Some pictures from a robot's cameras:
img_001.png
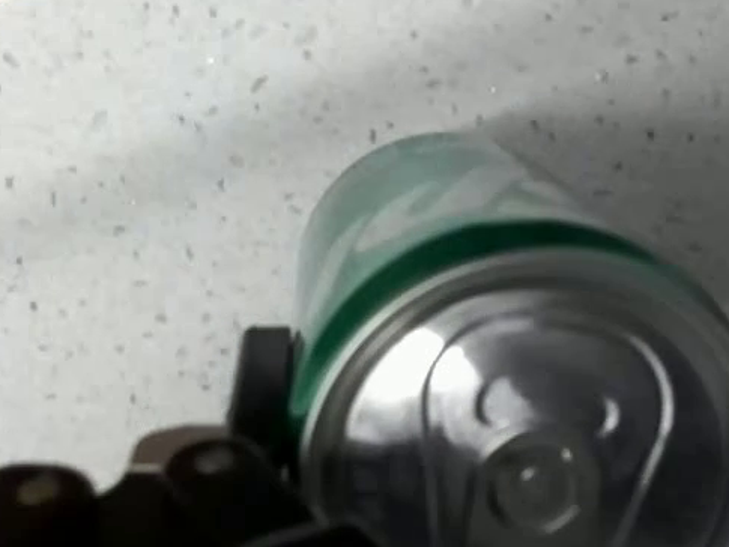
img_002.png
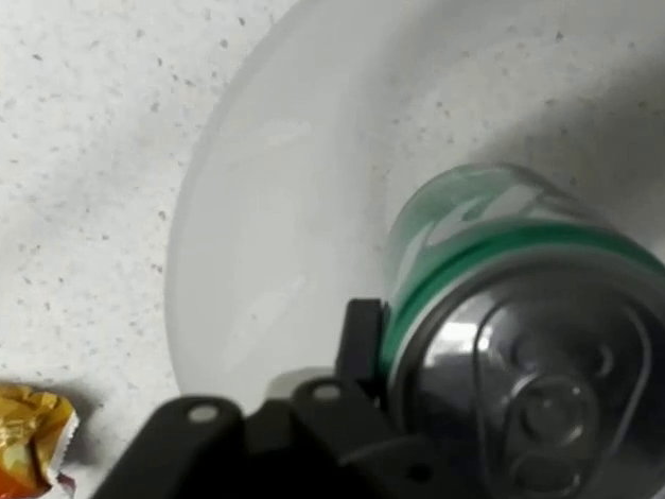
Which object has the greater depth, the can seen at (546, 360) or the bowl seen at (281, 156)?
the bowl
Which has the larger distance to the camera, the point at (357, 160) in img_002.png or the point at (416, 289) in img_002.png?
the point at (357, 160) in img_002.png
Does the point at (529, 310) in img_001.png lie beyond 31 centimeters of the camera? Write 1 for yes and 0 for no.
0
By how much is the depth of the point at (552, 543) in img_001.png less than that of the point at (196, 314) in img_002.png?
12.8 centimeters
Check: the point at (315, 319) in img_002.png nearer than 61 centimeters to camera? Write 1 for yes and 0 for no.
1
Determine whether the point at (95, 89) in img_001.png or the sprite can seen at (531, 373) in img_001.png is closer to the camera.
the sprite can seen at (531, 373) in img_001.png
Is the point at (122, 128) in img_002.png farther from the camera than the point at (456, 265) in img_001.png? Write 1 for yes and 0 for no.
1
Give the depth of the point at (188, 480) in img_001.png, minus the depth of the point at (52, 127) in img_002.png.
-12.6 centimeters
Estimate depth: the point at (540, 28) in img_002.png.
22.1 centimeters
